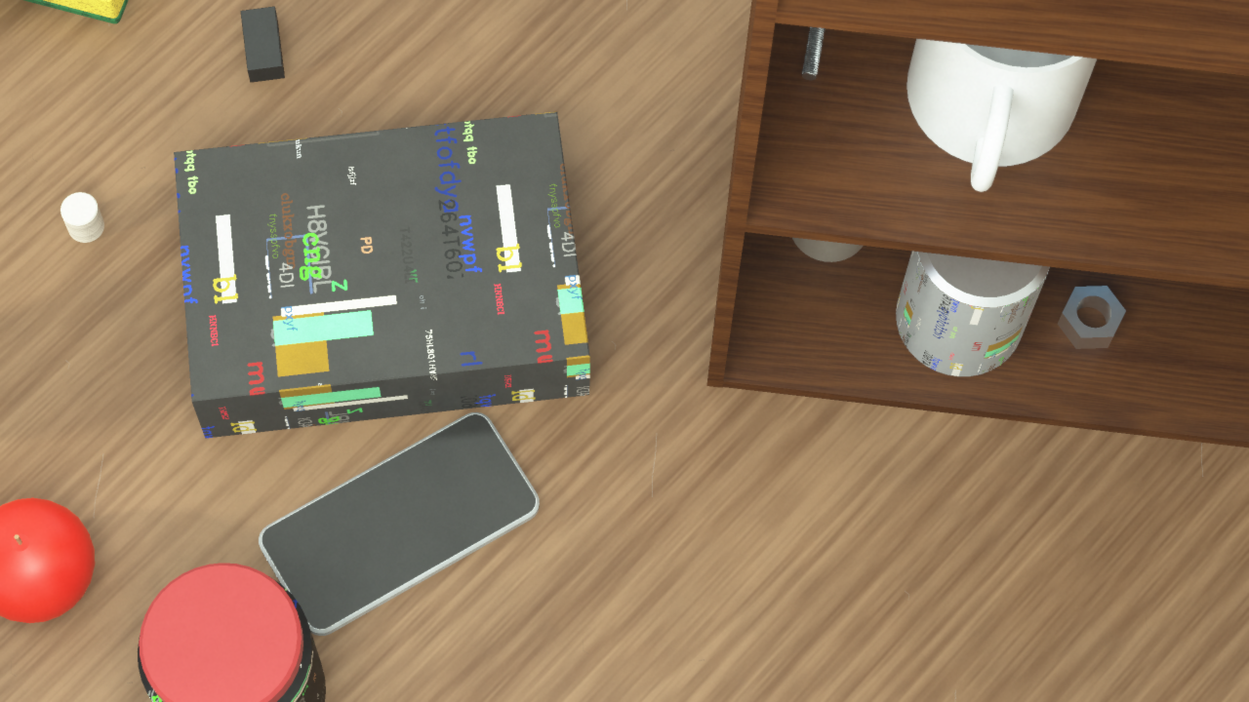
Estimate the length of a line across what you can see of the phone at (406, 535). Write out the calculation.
Actual span ≈ 7.2 cm
Opposite edges: (369, 469), (430, 576)
Span in pixels = √((430 − 369)² + (576 − 469)²) = 123 px
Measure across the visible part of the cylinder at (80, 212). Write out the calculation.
Actual span ≈ 3.0 cm
Opposite edges: (73, 194), (92, 241)
Span in pixels = √((92 − 73)² + (241 − 194)²) = 51 px
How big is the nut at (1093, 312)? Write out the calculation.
Actual span ≈ 4.1 cm
Opposite edges: (1075, 348), (1107, 285)
Span in pixels = √((1107 − 1075)² + (348 − 285)²) = 71 px
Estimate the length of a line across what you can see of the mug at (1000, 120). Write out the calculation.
Actual span ≈ 7.9 cm
Opposite edges: (911, 111), (1068, 128)
Span in pixels = √((1068 − 911)² + (128 − 111)²) = 158 px
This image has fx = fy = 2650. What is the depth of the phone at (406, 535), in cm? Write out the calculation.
Distance from the camera = focal length × actual span ÷ span in pixels = 2650 × 7.2 ÷ 123 = 155.1 cm
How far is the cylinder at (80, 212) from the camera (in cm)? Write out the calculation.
Distance from the camera = focal length × actual span ÷ span in pixels = 2650 × 3.0 ÷ 51 = 155.9 cm
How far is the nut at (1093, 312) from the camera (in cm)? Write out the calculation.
Distance from the camera = focal length × actual span ÷ span in pixels = 2650 × 4.1 ÷ 71 = 153.0 cm
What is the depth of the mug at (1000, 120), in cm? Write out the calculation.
Distance from the camera = focal length × actual span ÷ span in pixels = 2650 × 7.9 ÷ 158 = 132.5 cm
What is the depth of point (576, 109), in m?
1.60
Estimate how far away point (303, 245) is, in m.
1.50
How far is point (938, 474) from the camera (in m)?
1.52
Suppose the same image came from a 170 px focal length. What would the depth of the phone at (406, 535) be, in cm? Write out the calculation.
Distance from the camera = focal length × actual span ÷ span in pixels = 170 × 7.2 ÷ 123 = 10.0 cm
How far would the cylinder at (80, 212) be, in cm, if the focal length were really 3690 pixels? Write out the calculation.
Distance from the camera = focal length × actual span ÷ span in pixels = 3690 × 3.0 ÷ 51 = 217.1 cm
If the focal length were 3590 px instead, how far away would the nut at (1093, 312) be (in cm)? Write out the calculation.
Distance from the camera = focal length × actual span ÷ span in pixels = 3590 × 4.1 ÷ 71 = 207.3 cm
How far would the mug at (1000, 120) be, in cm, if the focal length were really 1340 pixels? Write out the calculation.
Distance from the camera = focal length × actual span ÷ span in pixels = 1340 × 7.9 ÷ 158 = 67.0 cm
